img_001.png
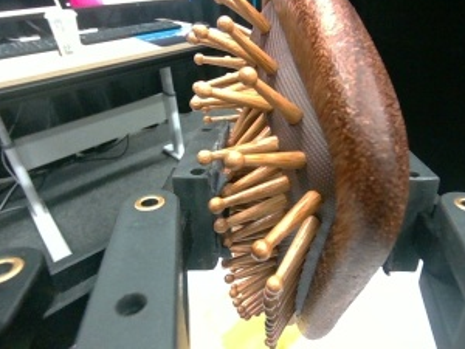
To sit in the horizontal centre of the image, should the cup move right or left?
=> right
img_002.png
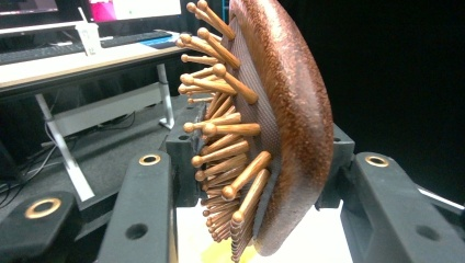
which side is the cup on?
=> left
